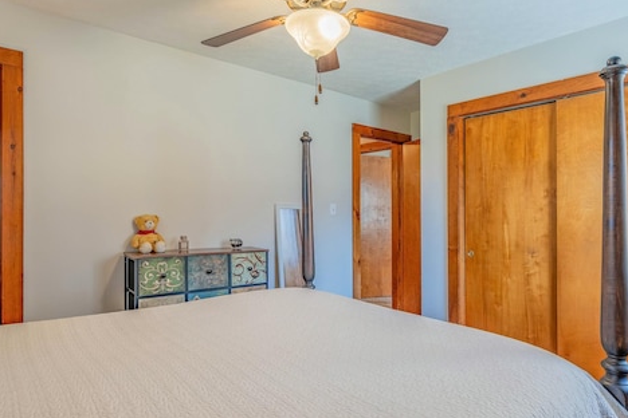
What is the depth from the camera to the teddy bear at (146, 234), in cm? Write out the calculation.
Opposite edges: (148, 214), (148, 253)
Actual size parallel to the image plane ≈ 26.3 cm
Apparent size = 253 − 214 = 39 px
Focal length ≈ 390 px
Depth = focal length × actual size ÷ apparent size = 390 × 26.3 ÷ 39 = 263.0 cm
